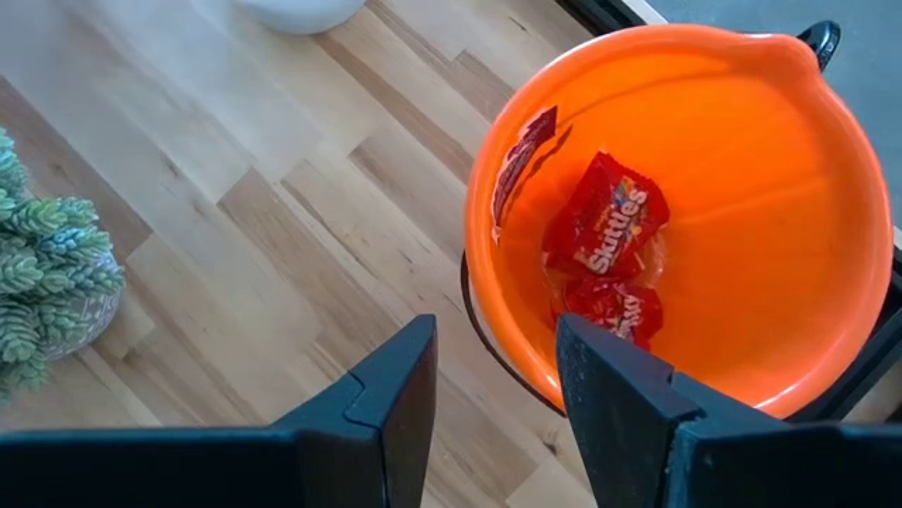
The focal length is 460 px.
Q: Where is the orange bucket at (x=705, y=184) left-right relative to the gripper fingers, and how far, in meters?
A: 0.128 m right.
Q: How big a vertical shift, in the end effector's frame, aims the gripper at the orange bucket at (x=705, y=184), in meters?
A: 0.002 m up.
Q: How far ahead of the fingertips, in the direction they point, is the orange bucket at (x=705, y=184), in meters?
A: 0.161 m.
